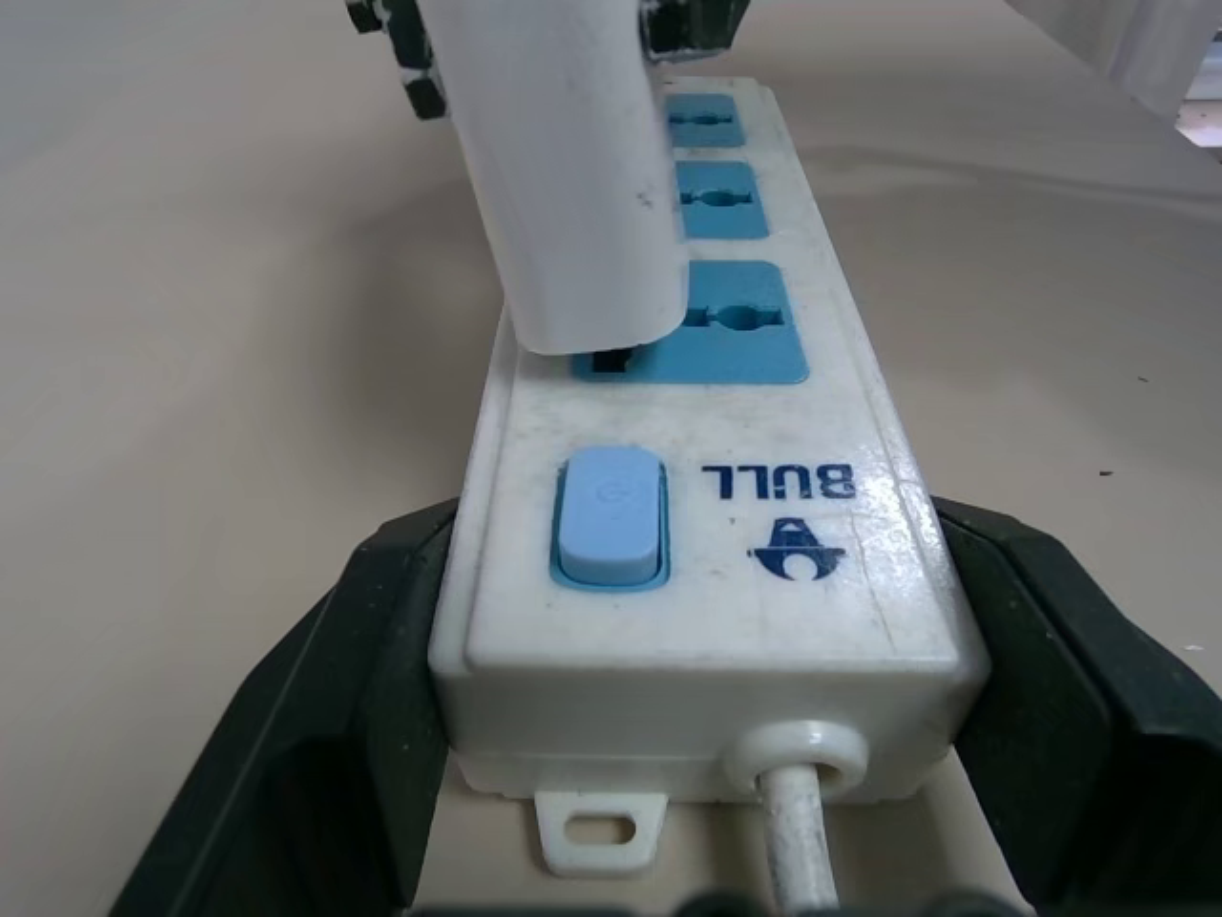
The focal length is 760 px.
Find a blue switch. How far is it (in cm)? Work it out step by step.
Pixel: (608, 511)
Edges: (554, 518), (667, 518)
Apparent size = 667 − 554 = 113 px
Real size ≈ 1.2 cm
Distance = focal length × real size ÷ apparent size = 760 × 1.2 ÷ 113 = 8.1 cm
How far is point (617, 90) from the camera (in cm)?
7.2
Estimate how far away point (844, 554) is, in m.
0.08
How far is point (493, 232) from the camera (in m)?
0.09
